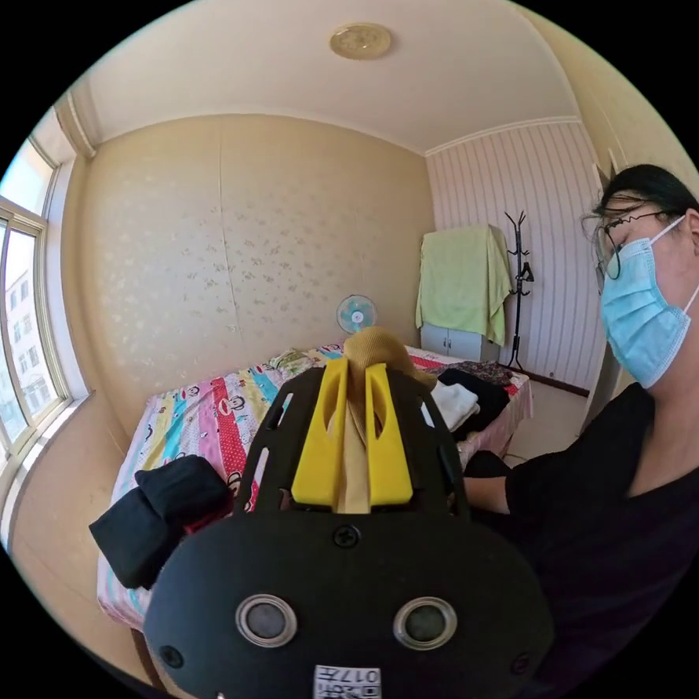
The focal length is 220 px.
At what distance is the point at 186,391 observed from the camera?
1.636 m

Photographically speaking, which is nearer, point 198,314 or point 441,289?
point 198,314

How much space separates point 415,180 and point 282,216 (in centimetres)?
193.7

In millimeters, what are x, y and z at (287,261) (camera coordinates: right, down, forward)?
(-600, -855, 2019)

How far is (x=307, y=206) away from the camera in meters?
1.964

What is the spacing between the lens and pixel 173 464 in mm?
711

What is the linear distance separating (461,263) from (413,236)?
2.522ft

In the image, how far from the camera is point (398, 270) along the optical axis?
267.6cm

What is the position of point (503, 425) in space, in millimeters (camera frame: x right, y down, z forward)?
(882, 422, 1033)

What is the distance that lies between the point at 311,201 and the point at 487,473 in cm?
255.3

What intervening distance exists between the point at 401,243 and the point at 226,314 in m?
2.179

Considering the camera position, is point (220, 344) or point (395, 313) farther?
point (395, 313)

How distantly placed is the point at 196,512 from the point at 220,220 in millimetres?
2147

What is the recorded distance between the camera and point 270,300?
2.024 metres

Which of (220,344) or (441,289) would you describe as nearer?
(220,344)

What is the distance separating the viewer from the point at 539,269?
178.0 cm

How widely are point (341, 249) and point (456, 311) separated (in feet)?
4.935

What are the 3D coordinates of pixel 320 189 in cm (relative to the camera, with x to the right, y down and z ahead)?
(-30.9, -167.2, 197.3)

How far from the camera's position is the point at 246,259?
1834 millimetres

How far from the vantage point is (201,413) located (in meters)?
1.317

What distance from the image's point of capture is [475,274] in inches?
85.90
